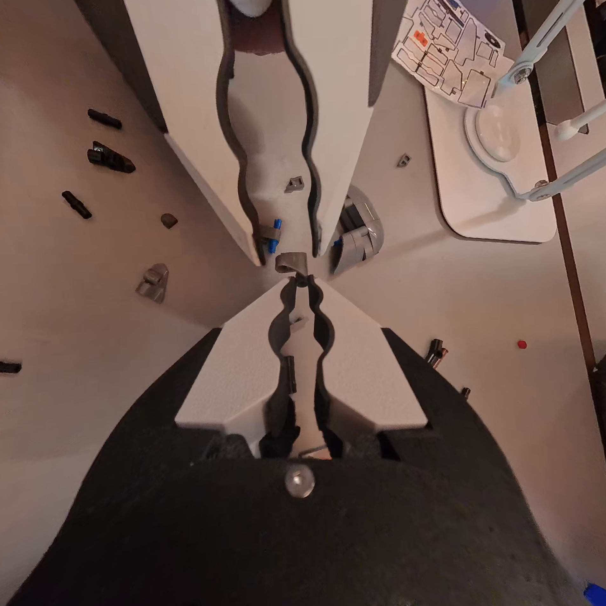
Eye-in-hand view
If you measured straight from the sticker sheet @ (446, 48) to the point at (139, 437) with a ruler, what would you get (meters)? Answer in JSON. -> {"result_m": 0.414}
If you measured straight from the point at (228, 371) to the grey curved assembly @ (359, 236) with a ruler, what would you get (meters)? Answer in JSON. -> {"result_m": 0.150}
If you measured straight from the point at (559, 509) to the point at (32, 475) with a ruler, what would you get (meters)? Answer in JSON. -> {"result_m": 0.403}
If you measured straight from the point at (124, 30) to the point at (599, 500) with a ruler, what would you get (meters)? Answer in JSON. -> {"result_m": 0.482}
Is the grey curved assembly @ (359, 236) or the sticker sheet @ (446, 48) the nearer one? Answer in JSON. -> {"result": "grey curved assembly"}
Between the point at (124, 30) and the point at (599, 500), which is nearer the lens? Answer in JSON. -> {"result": "point at (124, 30)"}
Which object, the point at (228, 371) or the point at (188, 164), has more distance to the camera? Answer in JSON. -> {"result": "point at (188, 164)"}
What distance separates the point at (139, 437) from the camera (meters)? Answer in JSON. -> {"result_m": 0.060}
